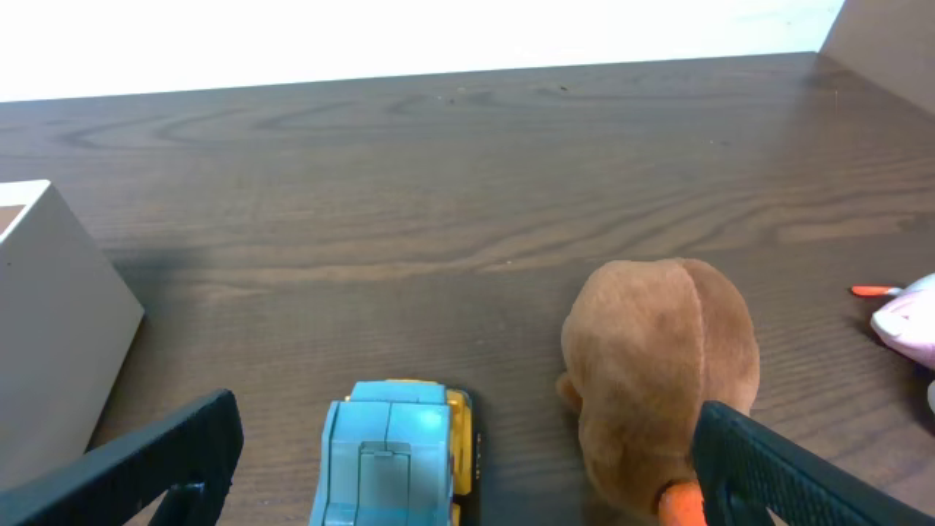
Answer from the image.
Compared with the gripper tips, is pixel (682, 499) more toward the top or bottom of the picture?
Pixel (682, 499) is closer to the bottom edge than the gripper tips.
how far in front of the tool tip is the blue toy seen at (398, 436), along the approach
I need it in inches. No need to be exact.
2 in.
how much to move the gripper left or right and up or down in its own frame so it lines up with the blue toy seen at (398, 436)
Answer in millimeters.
Move 22 mm to the left and 50 mm down.
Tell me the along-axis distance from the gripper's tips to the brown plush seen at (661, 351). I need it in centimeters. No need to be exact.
Something like 8 cm.
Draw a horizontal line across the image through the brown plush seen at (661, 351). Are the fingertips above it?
No.
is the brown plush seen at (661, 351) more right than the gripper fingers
yes
